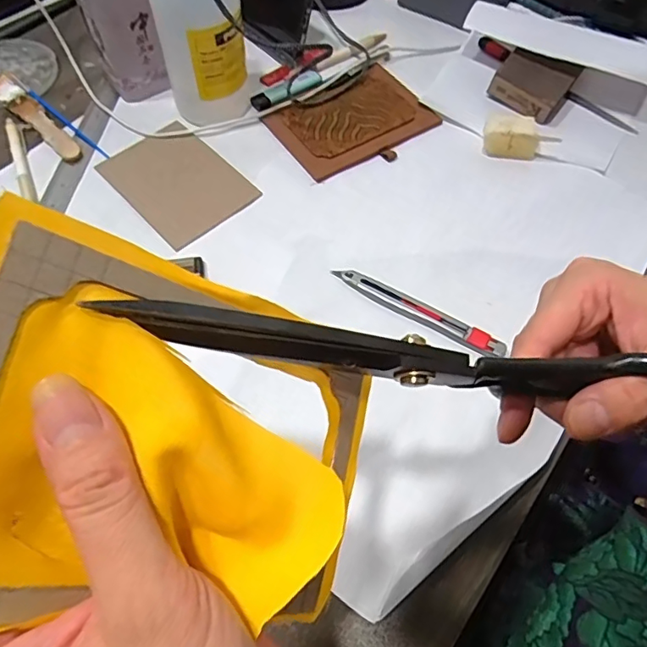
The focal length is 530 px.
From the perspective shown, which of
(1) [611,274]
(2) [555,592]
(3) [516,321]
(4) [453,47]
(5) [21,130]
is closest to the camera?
(1) [611,274]

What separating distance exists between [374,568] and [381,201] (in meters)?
0.31

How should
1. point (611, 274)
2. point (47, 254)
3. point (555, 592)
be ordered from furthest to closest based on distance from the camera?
point (555, 592) → point (611, 274) → point (47, 254)

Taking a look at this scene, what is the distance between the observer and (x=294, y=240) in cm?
46.8

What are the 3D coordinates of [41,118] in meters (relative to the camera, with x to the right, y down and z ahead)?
(-0.282, -0.205, 0.531)

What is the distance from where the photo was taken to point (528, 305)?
443 millimetres

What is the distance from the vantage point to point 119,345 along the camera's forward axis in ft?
0.50

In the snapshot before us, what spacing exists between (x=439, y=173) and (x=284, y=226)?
16.2 cm

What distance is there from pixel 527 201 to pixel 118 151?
39.8 centimetres

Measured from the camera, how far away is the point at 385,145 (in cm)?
52.6

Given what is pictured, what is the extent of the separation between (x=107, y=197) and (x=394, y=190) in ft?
0.88

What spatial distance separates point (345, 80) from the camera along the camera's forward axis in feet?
1.87

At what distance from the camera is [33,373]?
0.463 ft

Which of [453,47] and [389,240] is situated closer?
[389,240]

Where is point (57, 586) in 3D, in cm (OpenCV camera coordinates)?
(-7.0, 6.9, 14.0)

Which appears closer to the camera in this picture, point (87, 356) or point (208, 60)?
point (87, 356)

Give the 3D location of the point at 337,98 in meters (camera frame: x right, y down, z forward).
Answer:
(0.015, -0.234, 0.553)

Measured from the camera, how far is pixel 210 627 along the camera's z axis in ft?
0.44

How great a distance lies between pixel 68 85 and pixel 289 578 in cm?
60.0

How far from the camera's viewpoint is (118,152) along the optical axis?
1.722ft

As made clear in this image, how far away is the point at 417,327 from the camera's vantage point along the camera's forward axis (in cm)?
42.8

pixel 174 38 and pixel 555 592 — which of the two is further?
pixel 174 38

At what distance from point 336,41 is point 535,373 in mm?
550
